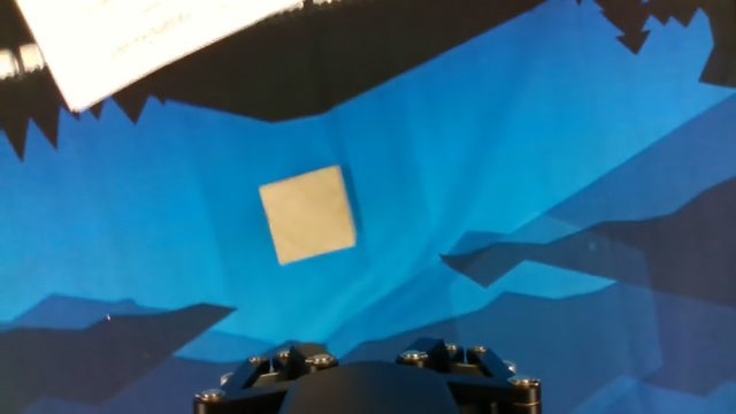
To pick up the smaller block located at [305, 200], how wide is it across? The smaller block located at [305, 200] measures 6.0 cm across.
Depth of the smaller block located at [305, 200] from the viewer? In camera coordinates, the smaller block located at [305, 200] has a depth of 37.7 cm.
